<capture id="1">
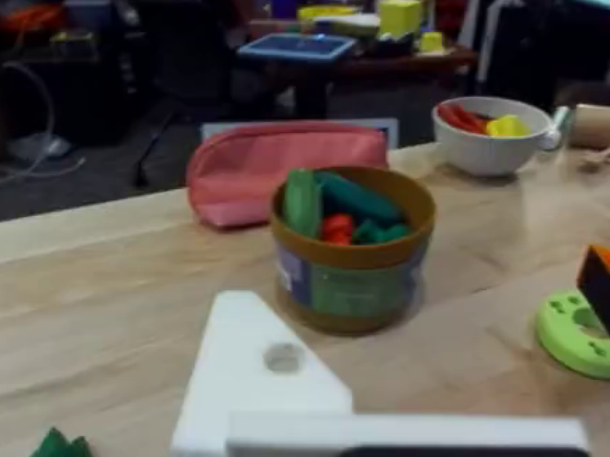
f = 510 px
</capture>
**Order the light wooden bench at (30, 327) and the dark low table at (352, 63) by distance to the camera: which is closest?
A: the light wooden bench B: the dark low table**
A

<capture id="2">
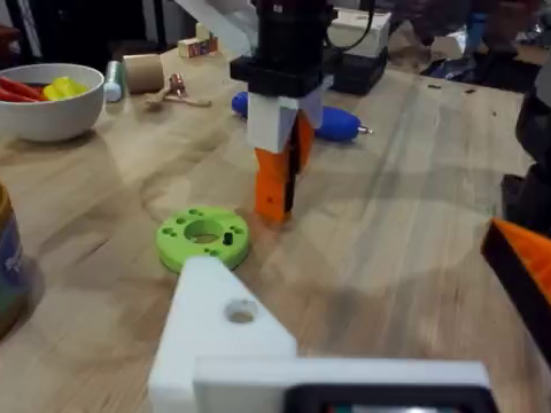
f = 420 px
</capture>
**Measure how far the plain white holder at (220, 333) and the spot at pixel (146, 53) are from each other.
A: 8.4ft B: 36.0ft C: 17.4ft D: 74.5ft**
A

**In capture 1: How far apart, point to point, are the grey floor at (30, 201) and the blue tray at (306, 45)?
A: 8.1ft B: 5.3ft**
B

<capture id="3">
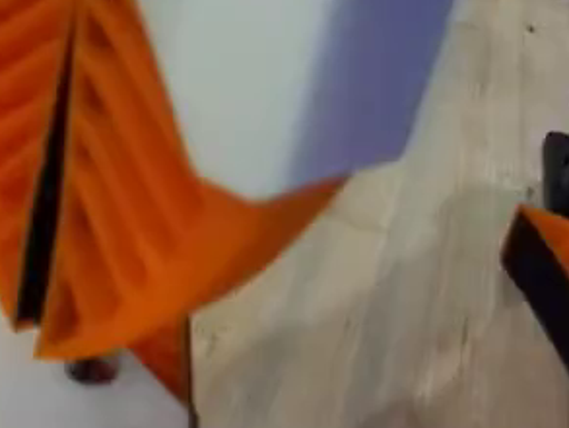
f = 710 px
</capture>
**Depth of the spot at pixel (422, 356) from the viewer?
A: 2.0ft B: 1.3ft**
B

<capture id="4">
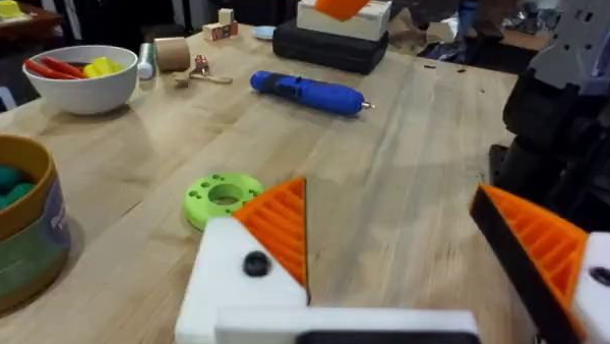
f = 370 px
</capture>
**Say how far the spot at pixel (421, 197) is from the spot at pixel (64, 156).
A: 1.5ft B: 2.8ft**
A

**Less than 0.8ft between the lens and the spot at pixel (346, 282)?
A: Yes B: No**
B

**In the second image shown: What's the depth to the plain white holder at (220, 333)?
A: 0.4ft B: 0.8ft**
A

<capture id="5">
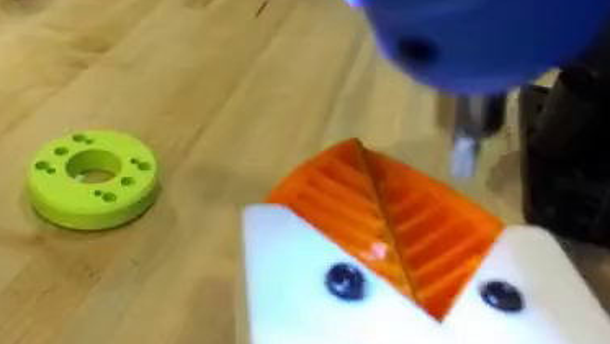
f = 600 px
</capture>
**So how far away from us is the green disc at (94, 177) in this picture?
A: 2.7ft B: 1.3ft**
B

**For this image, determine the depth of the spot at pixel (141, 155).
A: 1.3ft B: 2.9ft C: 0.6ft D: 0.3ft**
A

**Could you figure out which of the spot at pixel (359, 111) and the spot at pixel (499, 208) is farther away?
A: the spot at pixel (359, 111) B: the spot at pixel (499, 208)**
A

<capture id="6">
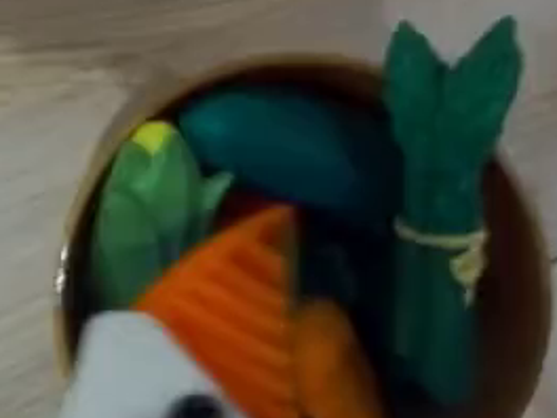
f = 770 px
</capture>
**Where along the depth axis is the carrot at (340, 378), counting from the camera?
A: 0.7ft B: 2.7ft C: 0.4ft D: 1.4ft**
A

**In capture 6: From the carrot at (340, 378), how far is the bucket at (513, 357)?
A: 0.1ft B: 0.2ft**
B

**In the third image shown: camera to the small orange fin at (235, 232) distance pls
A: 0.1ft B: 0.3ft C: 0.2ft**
B

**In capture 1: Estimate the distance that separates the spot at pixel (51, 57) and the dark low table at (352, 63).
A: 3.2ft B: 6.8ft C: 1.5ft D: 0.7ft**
B

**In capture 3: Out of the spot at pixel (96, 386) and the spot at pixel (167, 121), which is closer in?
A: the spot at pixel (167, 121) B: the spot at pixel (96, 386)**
A

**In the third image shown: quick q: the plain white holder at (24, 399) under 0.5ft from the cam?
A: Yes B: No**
A

